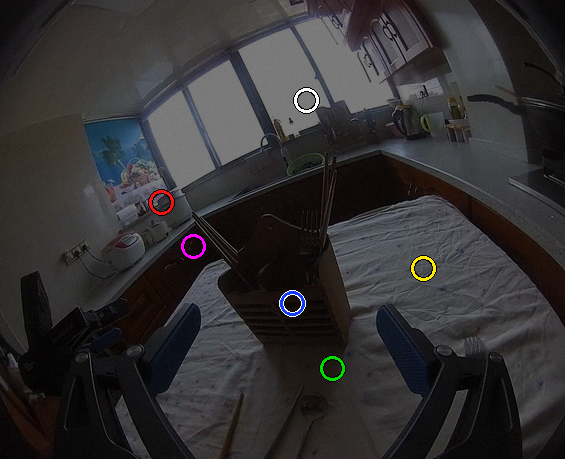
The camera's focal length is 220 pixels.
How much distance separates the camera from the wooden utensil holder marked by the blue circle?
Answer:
approximately 0.255 metres
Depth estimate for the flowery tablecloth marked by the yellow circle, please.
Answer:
approximately 0.321 metres
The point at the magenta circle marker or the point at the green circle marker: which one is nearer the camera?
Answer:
the point at the green circle marker
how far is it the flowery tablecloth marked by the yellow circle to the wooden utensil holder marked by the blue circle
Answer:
approximately 0.240 metres
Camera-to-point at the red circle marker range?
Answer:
approximately 1.648 metres
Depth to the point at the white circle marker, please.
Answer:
approximately 1.743 metres
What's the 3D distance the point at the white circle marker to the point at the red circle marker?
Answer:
approximately 1.629 metres
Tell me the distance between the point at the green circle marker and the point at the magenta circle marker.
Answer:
approximately 1.467 metres
